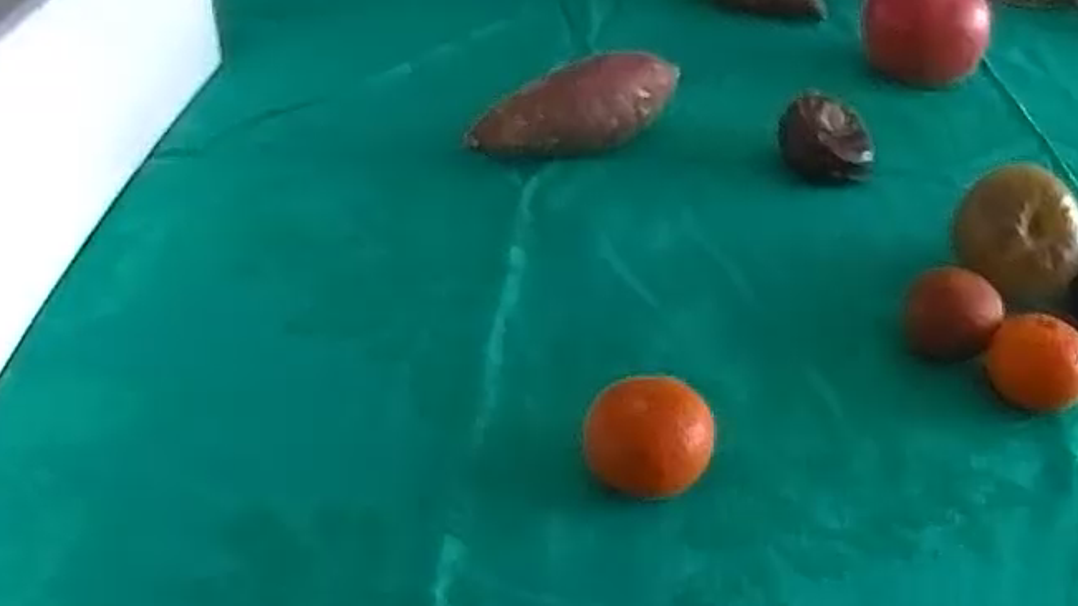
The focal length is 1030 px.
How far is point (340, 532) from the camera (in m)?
0.265
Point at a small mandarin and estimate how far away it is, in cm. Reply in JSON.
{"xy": [1037, 360], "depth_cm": 30.5}
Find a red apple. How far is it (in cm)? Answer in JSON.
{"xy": [926, 20], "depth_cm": 48.3}
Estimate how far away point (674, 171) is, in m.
0.425
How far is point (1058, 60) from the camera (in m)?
0.563
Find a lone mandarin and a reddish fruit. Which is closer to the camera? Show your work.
Lone mandarin: at (648, 434), depth ≈ 26.9 cm
Reddish fruit: at (954, 310), depth ≈ 32.0 cm
Compare the depths: 26.9 < 32.0
Closer to the camera: lone mandarin
